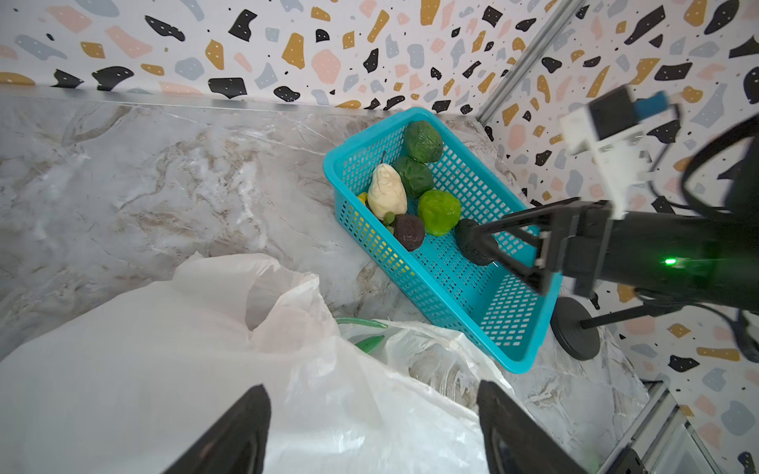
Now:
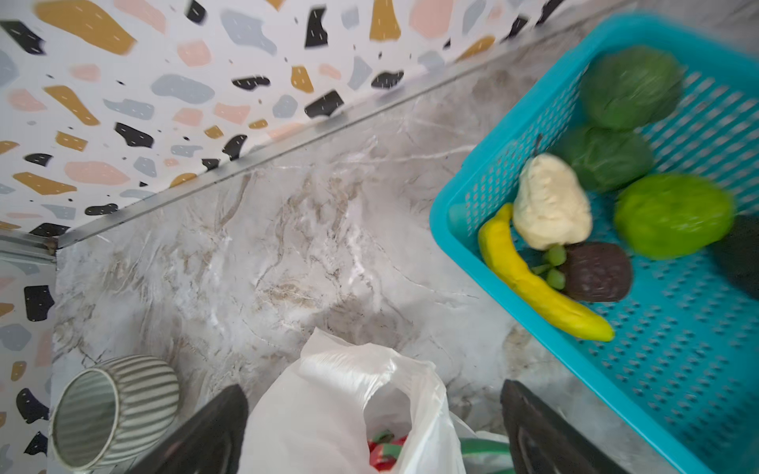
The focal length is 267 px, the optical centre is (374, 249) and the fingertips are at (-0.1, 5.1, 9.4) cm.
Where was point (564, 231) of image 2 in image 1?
[394, 204]
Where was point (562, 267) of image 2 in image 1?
[392, 224]
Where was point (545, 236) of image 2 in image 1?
[385, 206]
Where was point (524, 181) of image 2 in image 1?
[375, 174]
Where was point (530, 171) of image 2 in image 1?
[378, 169]
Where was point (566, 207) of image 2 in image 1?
[396, 190]
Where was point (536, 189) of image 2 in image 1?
[381, 178]
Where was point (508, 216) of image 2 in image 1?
[365, 196]
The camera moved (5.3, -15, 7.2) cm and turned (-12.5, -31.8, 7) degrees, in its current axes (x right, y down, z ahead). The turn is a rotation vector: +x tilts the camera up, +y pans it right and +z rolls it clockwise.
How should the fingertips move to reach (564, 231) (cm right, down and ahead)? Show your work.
In image 1: (394, 204)
Lens distortion: small
Without the rotation = (394, 204) rotated by (12.5, 31.8, -7) degrees = (565, 106)
Shift in y = 106 - 231 = -125 px
Pixels from centre = 106 - 249 = -143 px
Depth = (focal length · move down - pixels from centre · move ahead) / shift = (267 · (-15) - (-143) · 7.2) / (-125) = (-4005 - (-1029.6)) / (-125) = -2975.4 / (-125) = 23.8 cm
Right of the camera = (x - centre x) · depth / focal length = (564 - 374) · 23.8 / 267 = 16.9 cm
Down from the camera = (y - centre y) · depth / focal length = (231 - 249) · 23.8 / 267 = -1.6 cm
Offset = (right, down, depth) - fingertips = (16.9, -1.6, 23.8) - (-0.1, 5.1, 9.4) = (17.0, -6.7, 14.4) cm
If I closed now, would that point be between the fingertips? no
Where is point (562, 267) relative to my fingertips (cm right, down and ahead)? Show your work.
In image 1: (392, 224)
Lens distortion: small
Without the rotation = (392, 224) rotated by (12.5, 31.8, -7) degrees = (563, 135)
Shift in y = 135 - 267 = -132 px
Pixels from centre = 135 - 249 = -114 px
Depth = (focal length · move down - pixels from centre · move ahead) / shift = (267 · (-15) - (-114) · 7.2) / (-132) = (-4005 - (-820.8)) / (-132) = -3184.2 / (-132) = 24.1 cm
Right of the camera ≈ 17.0 cm
Down from the camera ≈ 1.4 cm
Offset = (right, down, depth) - fingertips = (17.0, 1.4, 24.1) - (-0.1, 5.1, 9.4) = (17.1, -3.7, 14.7) cm
If I closed now, would that point be between the fingertips? no
